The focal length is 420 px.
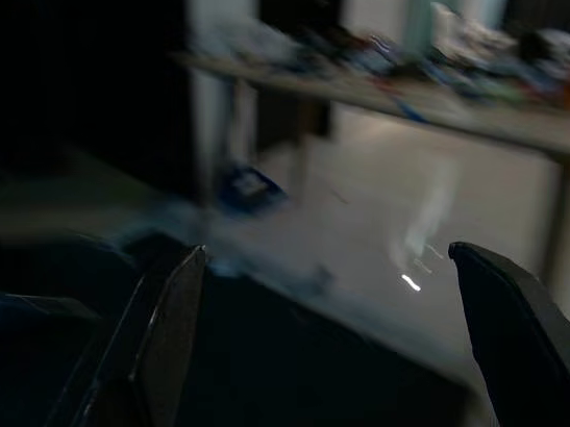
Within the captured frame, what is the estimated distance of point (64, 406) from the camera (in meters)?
0.062

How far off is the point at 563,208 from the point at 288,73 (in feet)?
2.210

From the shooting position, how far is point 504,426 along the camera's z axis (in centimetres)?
8.1

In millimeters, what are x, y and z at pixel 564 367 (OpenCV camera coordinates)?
(44, 24, 66)

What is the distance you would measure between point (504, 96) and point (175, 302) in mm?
1005

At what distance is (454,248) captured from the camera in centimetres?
10.7

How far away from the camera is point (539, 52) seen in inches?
38.61

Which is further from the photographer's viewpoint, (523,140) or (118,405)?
(523,140)

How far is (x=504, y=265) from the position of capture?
0.294 feet

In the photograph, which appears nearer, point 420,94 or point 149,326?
point 149,326

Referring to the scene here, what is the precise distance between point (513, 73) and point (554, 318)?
1116 millimetres

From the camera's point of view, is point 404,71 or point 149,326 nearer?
point 149,326

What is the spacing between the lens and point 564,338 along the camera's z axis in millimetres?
70

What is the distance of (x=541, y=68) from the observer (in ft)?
3.158

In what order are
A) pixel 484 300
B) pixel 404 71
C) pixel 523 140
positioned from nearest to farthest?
1. pixel 484 300
2. pixel 523 140
3. pixel 404 71

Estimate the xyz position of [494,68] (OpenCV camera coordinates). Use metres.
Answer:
(0.523, -0.363, 1.021)

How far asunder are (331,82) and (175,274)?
37.90 inches

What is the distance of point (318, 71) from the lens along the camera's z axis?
42.24 inches

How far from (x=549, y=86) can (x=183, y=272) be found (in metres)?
1.071

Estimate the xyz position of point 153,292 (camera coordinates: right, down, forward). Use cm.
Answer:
(-2.5, 1.5, 8.1)

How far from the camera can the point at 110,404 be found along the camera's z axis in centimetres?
6.5

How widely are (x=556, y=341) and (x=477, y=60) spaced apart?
1.150m

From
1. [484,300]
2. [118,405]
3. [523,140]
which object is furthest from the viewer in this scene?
[523,140]
